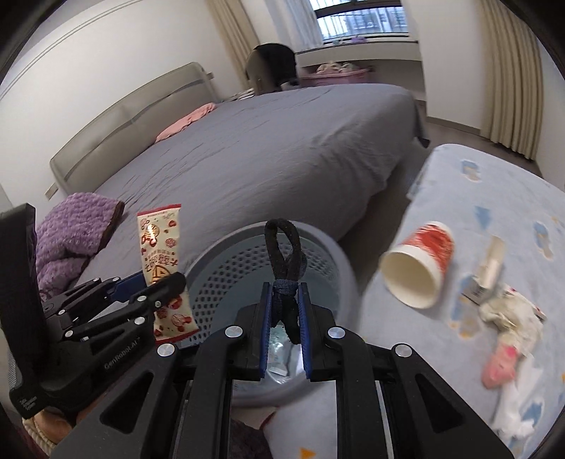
what's the real distance point x=399, y=130 to point x=339, y=81
(Unit: m)
=> 1.410
Please report the distance between the lens and point x=329, y=151. (Unit: m)
=> 0.493
camera to point x=339, y=81 distance pls
(Unit: m)
=> 1.609
Is point x=399, y=130 further back in the scene than point x=364, y=137? Answer yes or no.
=> yes
Taking depth into account, what's the distance between point x=408, y=80 and point x=329, y=151? (Unit: m)
=> 2.146
Figure out whether point x=219, y=213 or point x=408, y=80 is nearer the camera.
=> point x=219, y=213
How far is it from point x=219, y=213 over to point x=364, y=137? (Unit: m)
=> 0.461
